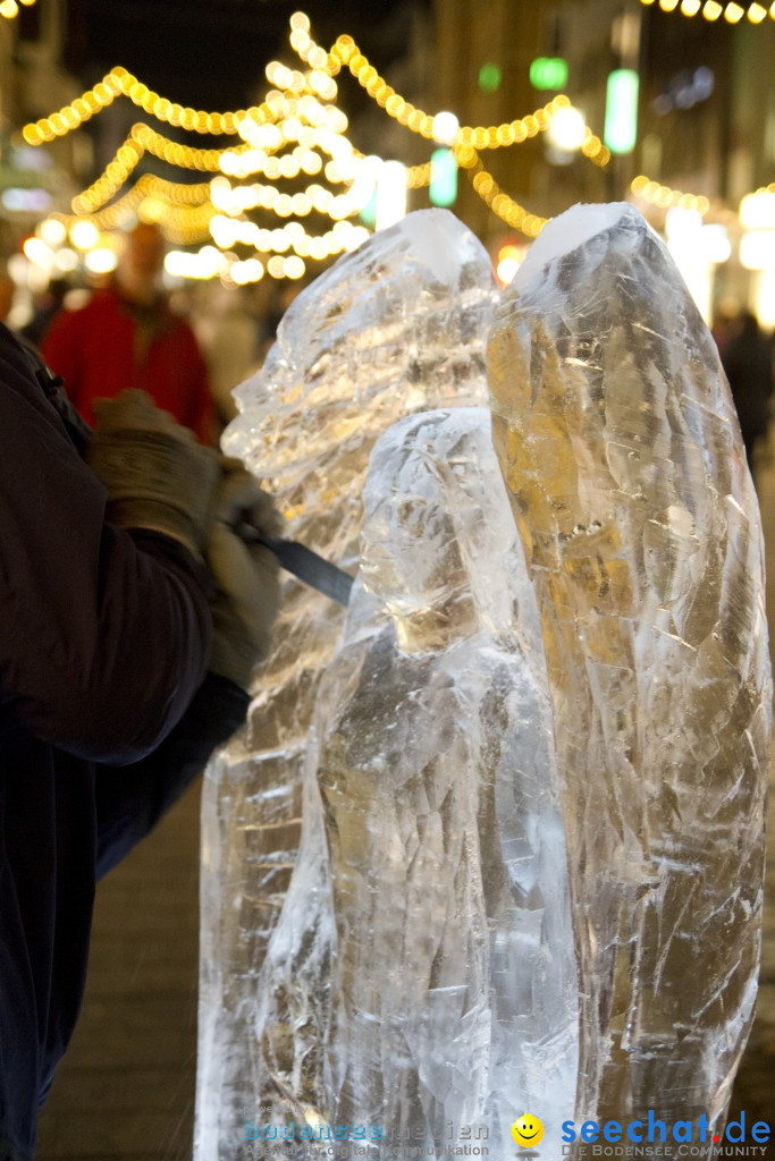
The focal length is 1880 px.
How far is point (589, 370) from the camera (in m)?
1.513
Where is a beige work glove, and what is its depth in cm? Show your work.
Position in the image: (241, 576)
Edge pixels: (241, 465), (241, 685)
Size in pixels = 685 - 465 = 220 px
True size ~ 18.5 cm
Distance = focal length * true size / size in pixels = 1880 * 18.5 / 220 = 158.1 cm
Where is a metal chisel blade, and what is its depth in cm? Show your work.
Position in the image: (304, 565)
Edge pixels: (239, 525), (348, 592)
Size in pixels = sqrt((348 - 239)**2 + (592 - 525)**2) = 128 px
True size ~ 12.1 cm
Distance = focal length * true size / size in pixels = 1880 * 12.1 / 128 = 177.7 cm
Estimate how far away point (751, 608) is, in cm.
153.5
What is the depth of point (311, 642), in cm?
220.4
